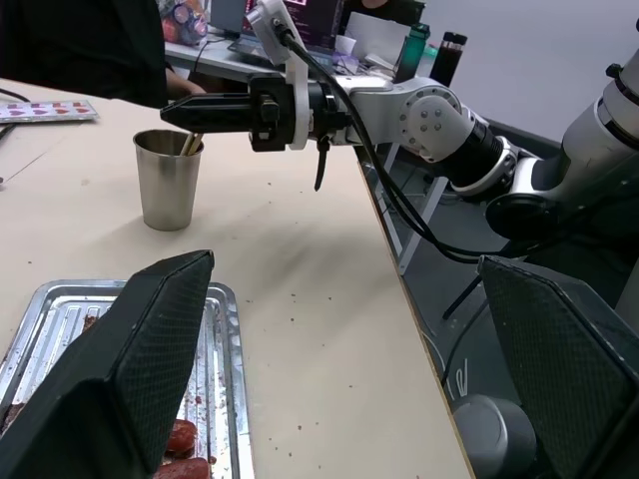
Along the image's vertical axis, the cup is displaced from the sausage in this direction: up.
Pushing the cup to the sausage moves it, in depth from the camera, closer
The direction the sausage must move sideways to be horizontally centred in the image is right.
